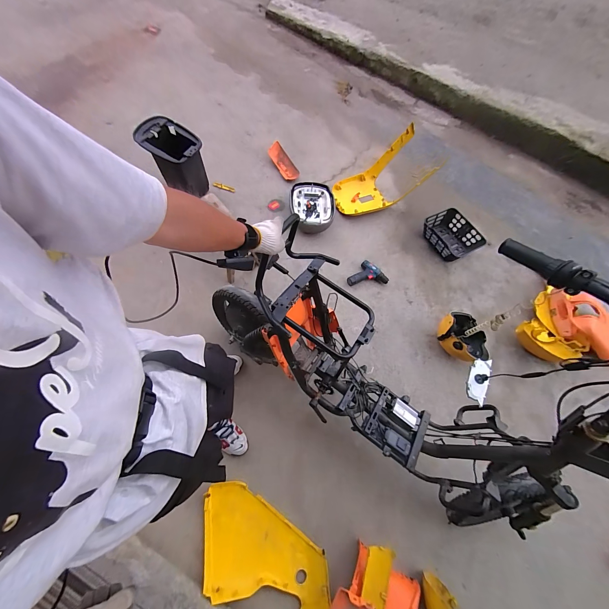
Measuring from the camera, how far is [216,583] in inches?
36.98

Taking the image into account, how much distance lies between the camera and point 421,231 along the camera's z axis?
5.559 ft

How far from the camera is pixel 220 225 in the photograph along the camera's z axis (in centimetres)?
42.4

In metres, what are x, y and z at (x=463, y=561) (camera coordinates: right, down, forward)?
(0.602, 0.973, 1.032)

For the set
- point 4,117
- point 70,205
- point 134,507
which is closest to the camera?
point 4,117

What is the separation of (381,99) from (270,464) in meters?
2.772

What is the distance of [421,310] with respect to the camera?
1477 mm

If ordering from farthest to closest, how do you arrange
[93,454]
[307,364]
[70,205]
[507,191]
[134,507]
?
[507,191] → [307,364] → [134,507] → [93,454] → [70,205]

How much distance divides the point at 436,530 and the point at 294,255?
1195 mm

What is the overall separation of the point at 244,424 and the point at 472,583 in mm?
1030

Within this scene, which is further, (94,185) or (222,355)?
(222,355)

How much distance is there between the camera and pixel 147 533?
1019 mm

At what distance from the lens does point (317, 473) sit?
1141 mm

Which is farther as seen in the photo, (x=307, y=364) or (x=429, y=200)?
(x=429, y=200)

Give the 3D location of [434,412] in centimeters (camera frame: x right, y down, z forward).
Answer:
(61.6, 51.4, 128.7)

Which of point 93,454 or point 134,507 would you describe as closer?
point 93,454

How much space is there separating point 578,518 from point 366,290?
4.185 ft

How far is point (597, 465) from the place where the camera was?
0.597 meters

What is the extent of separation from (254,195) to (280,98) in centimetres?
91.9

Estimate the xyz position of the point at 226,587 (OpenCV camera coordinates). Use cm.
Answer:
(-27.0, 97.7, 93.5)

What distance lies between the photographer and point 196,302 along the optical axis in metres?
1.400

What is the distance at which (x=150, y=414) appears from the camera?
367 mm

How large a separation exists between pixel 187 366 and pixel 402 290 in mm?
1312
